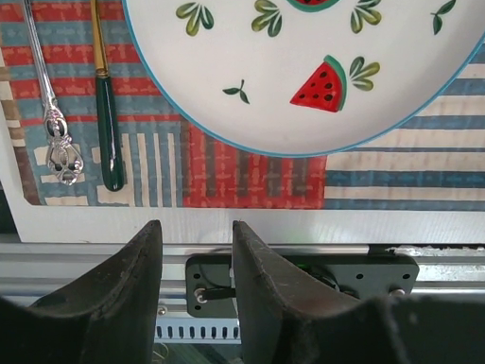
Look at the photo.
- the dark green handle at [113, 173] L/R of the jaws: left
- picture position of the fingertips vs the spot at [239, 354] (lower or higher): higher
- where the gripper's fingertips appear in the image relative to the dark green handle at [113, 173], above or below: below
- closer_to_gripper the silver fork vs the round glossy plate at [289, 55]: the round glossy plate
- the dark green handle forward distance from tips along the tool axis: 9.3cm
